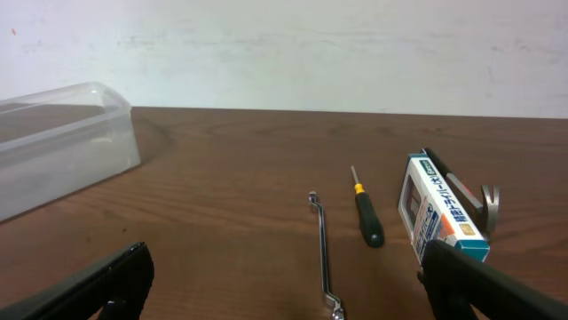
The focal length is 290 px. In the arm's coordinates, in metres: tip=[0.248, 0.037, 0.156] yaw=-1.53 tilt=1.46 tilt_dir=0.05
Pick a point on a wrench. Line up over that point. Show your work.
Wrench: pixel (334, 302)
Spot straight below the gripper: below the picture
Error right in the picture ≈ 0.037 m
Error up in the picture ≈ 0.088 m
Picture right, in the arm's axes = (cos(yaw), sin(yaw)) = (cos(-1.53), sin(-1.53)) = (0.041, -0.999)
Picture up, in the arm's axes = (-sin(yaw), cos(yaw)) = (0.999, 0.041)
Move = error right × picture right + error up × picture up = 0.037 × (0.041, -0.999) + 0.088 × (0.999, 0.041) = (0.089, -0.033) m
New position = tip + move = (0.248, 0.037) + (0.089, -0.033) = (0.337, 0.004) m
Length of the move = √(0.089² + (-0.033)²) = 0.095 m
Lined up already (within 0.02 m)? 0.095 ≥ 0.02, so no
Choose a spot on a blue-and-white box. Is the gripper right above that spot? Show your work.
Blue-and-white box: pixel (435, 216)
Spot straight below the gripper: below the picture
Error right in the picture ≈ 0.128 m
Error up in the picture ≈ 0.127 m
Picture right, in the arm's axes = (cos(yaw), sin(yaw)) = (cos(-1.53), sin(-1.53)) = (0.041, -0.999)
Picture up, in the arm's axes = (-sin(yaw), cos(yaw)) = (0.999, 0.041)
Move = error right × picture right + error up × picture up = 0.128 × (0.041, -0.999) + 0.127 × (0.999, 0.041) = (0.132, -0.123) m
New position = tip + move = (0.248, 0.037) + (0.132, -0.123) = (0.380, -0.086) m
Length of the move = √(0.132² + (-0.123)²) = 0.180 m
Lined up (within 0.02 m)? 0.180 ≥ 0.02, so no
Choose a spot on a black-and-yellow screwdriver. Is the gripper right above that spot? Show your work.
Black-and-yellow screwdriver: pixel (371, 228)
Spot straight below the gripper: below the picture
Error right in the picture ≈ 0.086 m
Error up in the picture ≈ 0.161 m
Picture right, in the arm's axes = (cos(yaw), sin(yaw)) = (cos(-1.53), sin(-1.53)) = (0.041, -0.999)
Picture up, in the arm's axes = (-sin(yaw), cos(yaw)) = (0.999, 0.041)
Move = error right × picture right + error up × picture up = 0.086 × (0.041, -0.999) + 0.161 × (0.999, 0.041) = (0.164, -0.079) m
New position = tip + move = (0.248, 0.037) + (0.164, -0.079) = (0.412, -0.042) m
Length of the move = √(0.164² + (-0.079)²) = 0.182 m
Lined up (within 0.02 m)? 0.182 ≥ 0.02, so no
